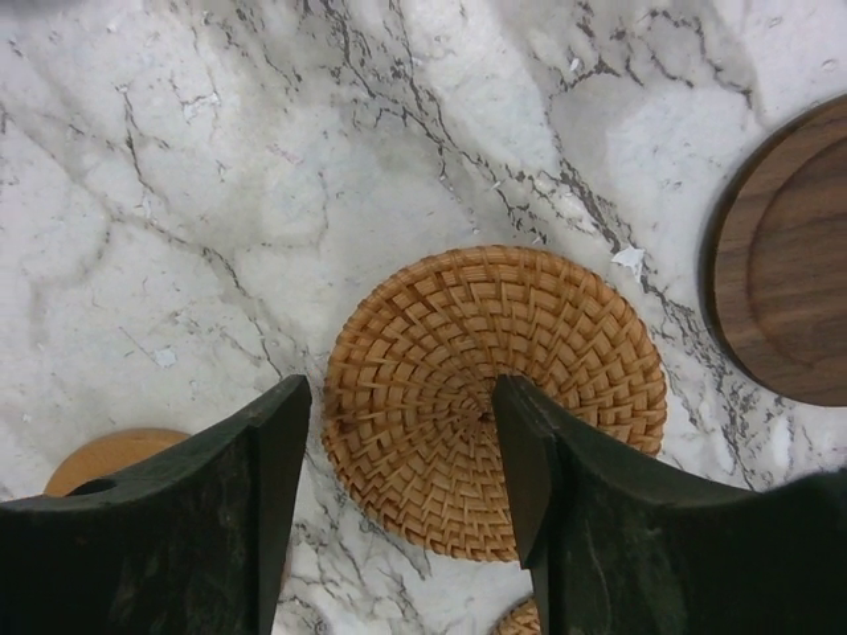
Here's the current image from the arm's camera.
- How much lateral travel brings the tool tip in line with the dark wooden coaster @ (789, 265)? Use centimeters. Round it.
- Right by 11 cm.
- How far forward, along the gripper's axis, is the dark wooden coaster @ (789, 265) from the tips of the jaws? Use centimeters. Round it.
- 2 cm.
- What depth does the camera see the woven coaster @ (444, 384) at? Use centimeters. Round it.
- 16 cm.
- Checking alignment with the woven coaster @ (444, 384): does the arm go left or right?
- Right.
